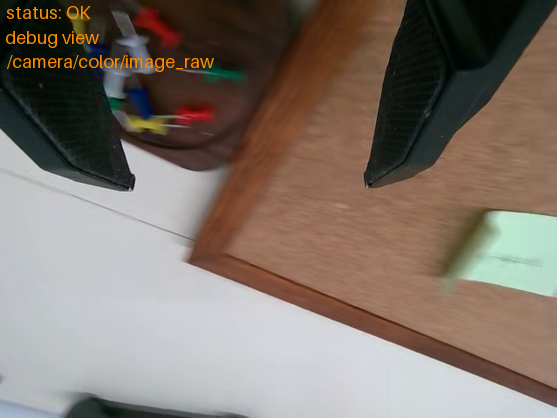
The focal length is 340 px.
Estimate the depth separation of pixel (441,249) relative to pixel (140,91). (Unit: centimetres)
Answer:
3.7
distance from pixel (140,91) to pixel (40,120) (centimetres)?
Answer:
8.2
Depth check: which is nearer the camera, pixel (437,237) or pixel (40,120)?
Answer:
pixel (40,120)
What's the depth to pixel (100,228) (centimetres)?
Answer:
20.6
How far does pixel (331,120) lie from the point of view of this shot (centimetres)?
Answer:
13.7
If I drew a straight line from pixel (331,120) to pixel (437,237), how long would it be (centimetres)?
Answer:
8.4
